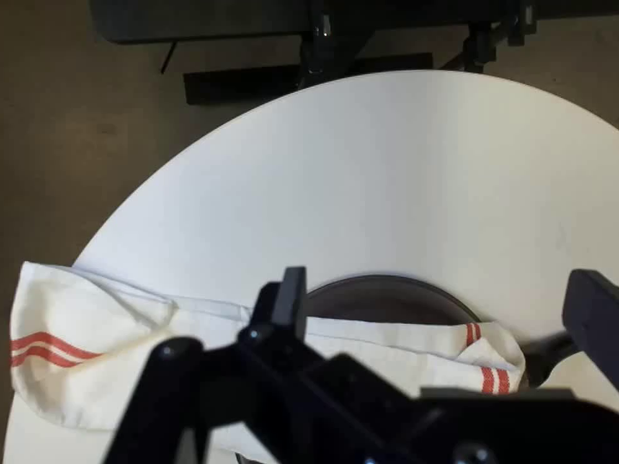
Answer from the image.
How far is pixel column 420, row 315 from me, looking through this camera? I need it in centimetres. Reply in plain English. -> The range from the camera to pixel column 420, row 315 is 51.9 centimetres.
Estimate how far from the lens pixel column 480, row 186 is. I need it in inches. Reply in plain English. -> The estimated depth of pixel column 480, row 186 from the camera is 20.8 inches.
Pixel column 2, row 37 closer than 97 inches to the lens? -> Yes.
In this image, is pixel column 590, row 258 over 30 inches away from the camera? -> No.
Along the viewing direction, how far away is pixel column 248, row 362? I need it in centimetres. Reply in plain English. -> From the lens, pixel column 248, row 362 is about 11.0 centimetres away.
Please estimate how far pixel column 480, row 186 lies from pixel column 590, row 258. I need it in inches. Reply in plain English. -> The distance separating pixel column 480, row 186 and pixel column 590, row 258 is roughly 6.6 inches.
